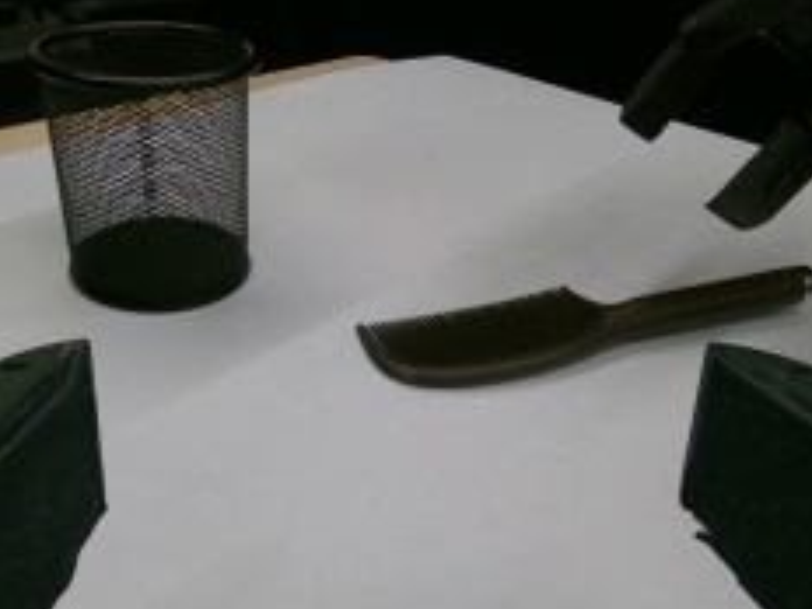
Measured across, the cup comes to 75 millimetres.
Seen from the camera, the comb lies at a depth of 328 millimetres.
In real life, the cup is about 125 millimetres long.
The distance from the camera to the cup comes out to 290 millimetres.
